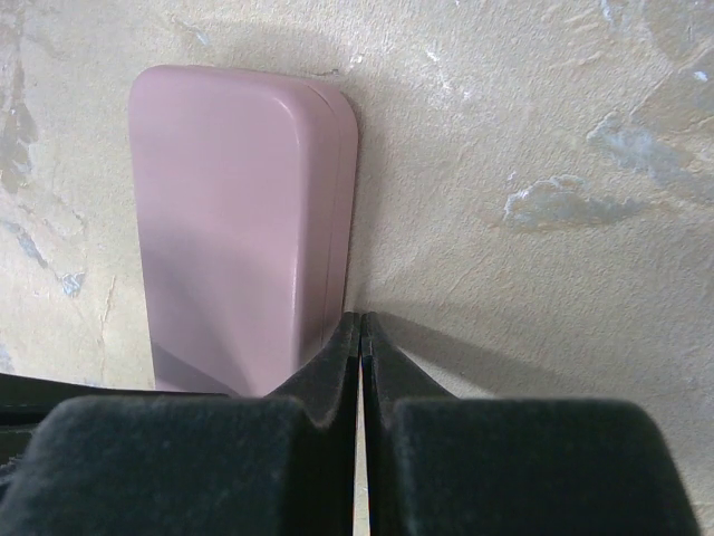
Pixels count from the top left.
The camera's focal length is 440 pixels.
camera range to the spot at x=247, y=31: 14 centimeters
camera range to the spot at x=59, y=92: 19 centimeters
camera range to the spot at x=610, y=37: 10 centimeters
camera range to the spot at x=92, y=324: 24 centimeters
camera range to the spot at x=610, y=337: 12 centimeters
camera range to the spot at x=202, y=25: 15 centimeters
